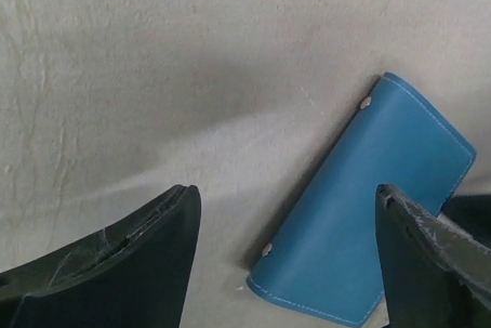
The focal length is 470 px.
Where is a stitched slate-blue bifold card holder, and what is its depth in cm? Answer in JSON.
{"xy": [399, 148], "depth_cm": 19.9}
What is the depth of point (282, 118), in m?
0.18
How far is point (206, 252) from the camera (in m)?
0.19
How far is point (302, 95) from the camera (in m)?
0.18
